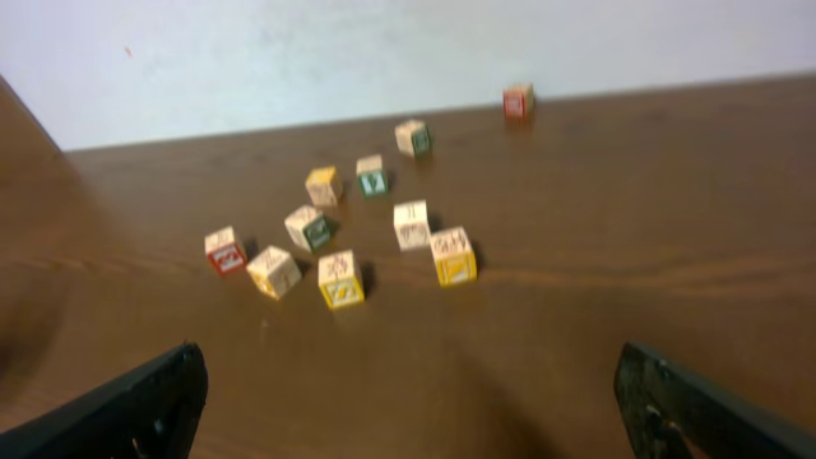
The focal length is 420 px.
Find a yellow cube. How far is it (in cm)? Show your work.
Location: (324, 184)
Edges: (322, 169), (327, 206)
Span in pixels = sqrt((327 - 322)**2 + (206 - 169)**2) = 37 px
Physical span ~ 4.1 cm
Depth = focal length * physical span / span in pixels = 420 * 4.1 / 37 = 46.5 cm
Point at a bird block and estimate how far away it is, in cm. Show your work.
Location: (338, 269)
Edges: (333, 253), (346, 305)
Span in pixels = sqrt((346 - 333)**2 + (305 - 253)**2) = 54 px
Physical span ~ 4.4 cm
Depth = focal length * physical span / span in pixels = 420 * 4.4 / 54 = 34.2 cm
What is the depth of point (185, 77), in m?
0.68
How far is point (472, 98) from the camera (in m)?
0.58
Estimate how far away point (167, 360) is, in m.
0.08
